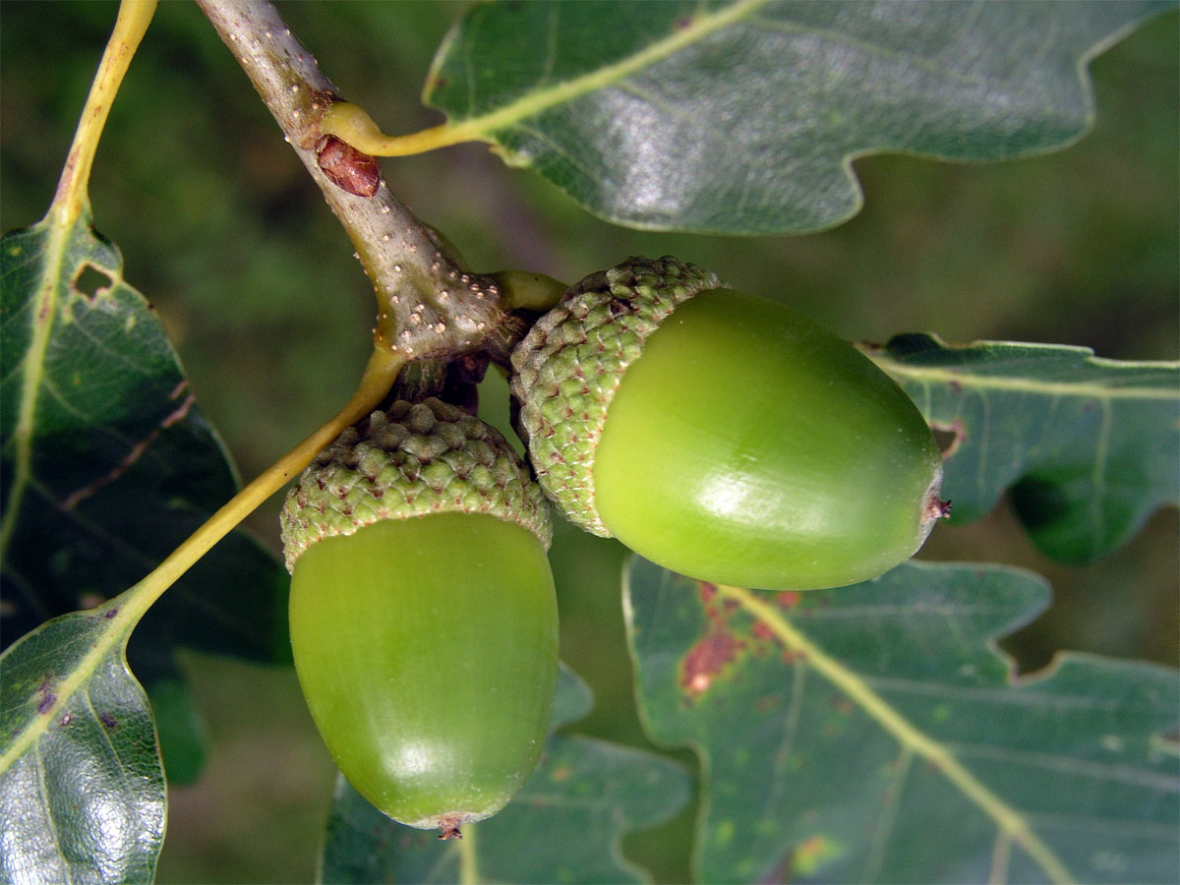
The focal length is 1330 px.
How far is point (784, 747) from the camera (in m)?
0.108
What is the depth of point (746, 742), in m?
0.108
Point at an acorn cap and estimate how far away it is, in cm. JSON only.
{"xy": [589, 370], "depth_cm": 8.1}
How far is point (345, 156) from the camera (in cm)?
7.8
